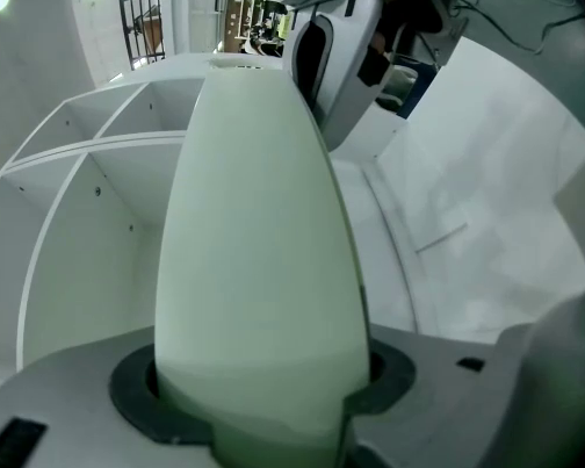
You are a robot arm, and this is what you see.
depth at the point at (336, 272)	72 millimetres.
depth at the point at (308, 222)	79 millimetres.
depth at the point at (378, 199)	689 millimetres.
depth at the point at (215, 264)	65 millimetres.
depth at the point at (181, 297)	58 millimetres.
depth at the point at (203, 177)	80 millimetres.
